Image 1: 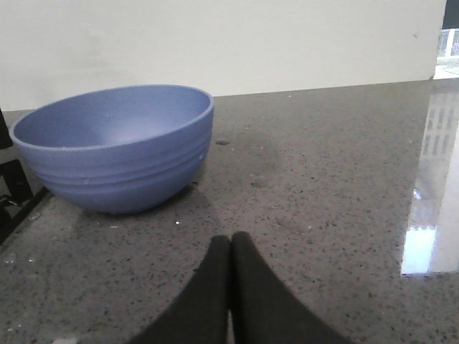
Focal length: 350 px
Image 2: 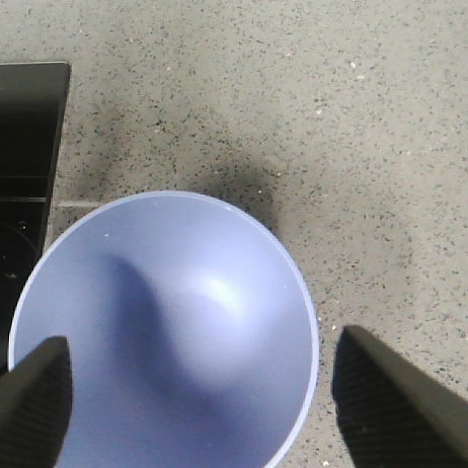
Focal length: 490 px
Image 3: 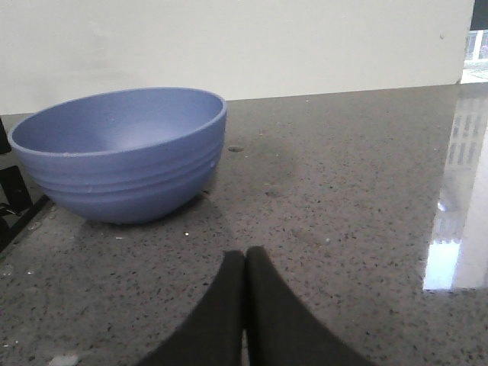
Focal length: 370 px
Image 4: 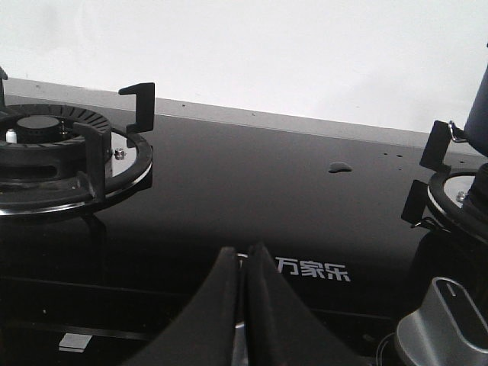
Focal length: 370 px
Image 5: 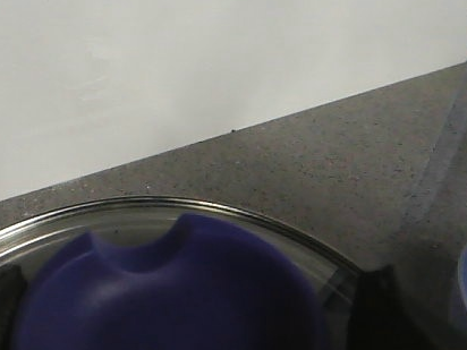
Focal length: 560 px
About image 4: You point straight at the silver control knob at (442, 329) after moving 8.6 centimeters to the right and 5.1 centimeters down.
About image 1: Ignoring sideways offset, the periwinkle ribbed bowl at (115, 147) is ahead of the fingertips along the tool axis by 9.8 centimeters.
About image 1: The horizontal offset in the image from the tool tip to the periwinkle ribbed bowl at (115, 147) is 6.7 centimeters to the left.
